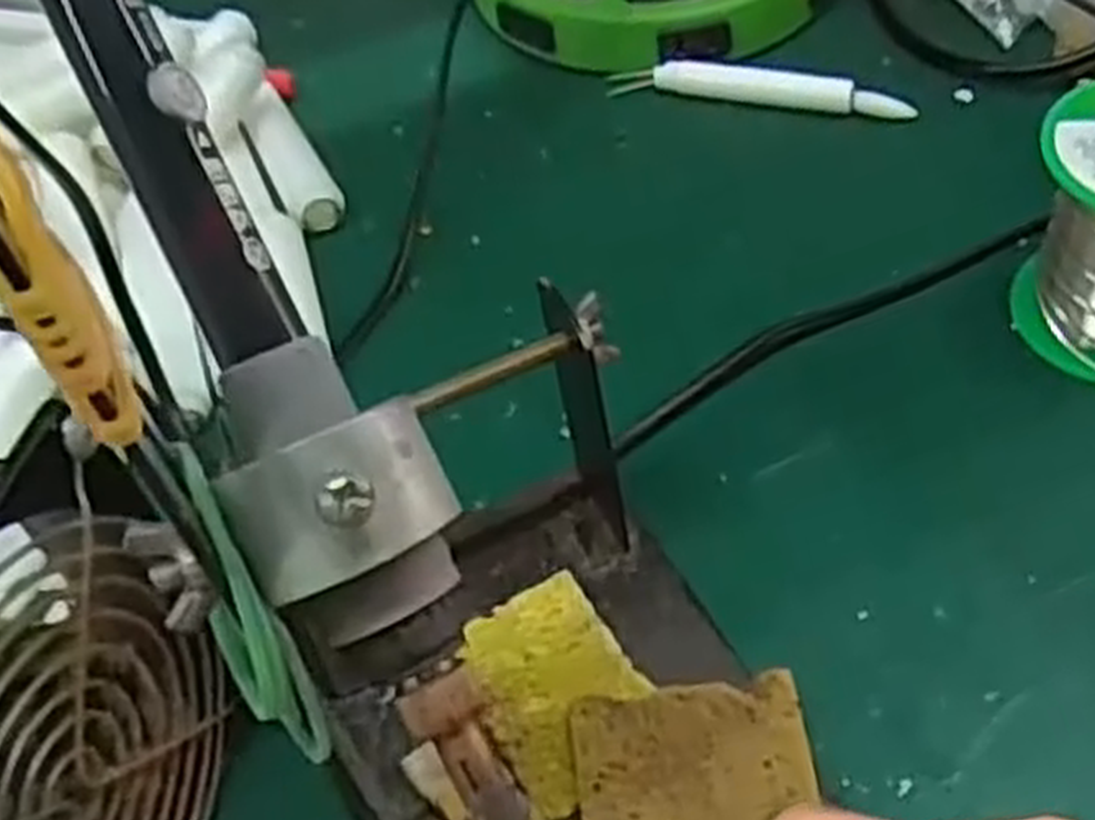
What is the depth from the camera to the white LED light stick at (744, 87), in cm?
48.4
